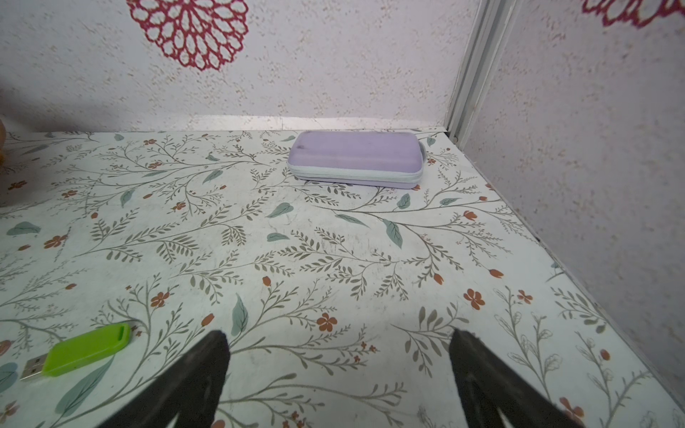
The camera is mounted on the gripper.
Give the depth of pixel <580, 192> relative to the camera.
Approximately 28.1 cm.

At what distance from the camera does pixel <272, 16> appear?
Depth: 37.4 cm.

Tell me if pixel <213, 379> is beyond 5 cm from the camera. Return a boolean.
true

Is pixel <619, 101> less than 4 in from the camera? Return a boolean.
false

